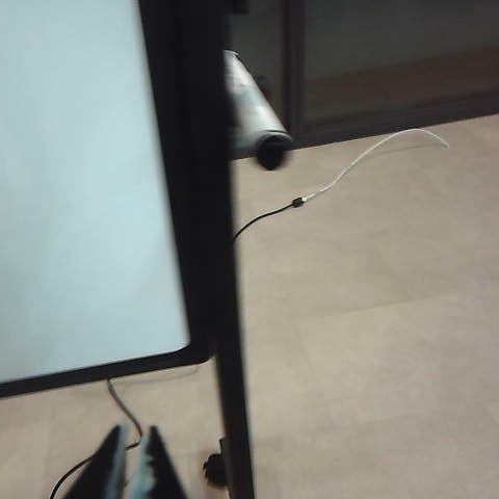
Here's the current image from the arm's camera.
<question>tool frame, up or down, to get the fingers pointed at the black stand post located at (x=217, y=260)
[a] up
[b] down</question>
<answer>[b]</answer>
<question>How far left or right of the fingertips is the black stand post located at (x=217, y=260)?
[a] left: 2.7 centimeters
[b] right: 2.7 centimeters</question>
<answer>[b]</answer>
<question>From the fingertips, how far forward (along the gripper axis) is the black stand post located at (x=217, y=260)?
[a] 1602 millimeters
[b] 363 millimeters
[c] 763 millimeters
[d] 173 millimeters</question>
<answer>[d]</answer>
